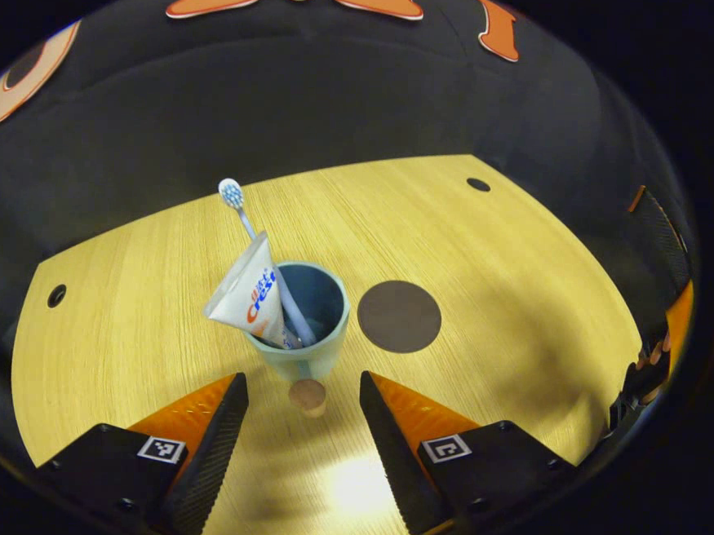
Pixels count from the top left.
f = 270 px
Prompt: What depth does the camera see the dark round coaster at (399, 316) at?
Response: 33.0 cm

Prompt: How far is the point at (463, 298) away from the point at (452, 415)?
Response: 28.8 cm

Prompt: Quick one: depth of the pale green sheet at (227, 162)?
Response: No pale green sheet in view, so I can't say.

Prompt: Does this frame include the wooden desktop?
Response: Yes

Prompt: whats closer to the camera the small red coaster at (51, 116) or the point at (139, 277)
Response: I can't see the small red coaster here.

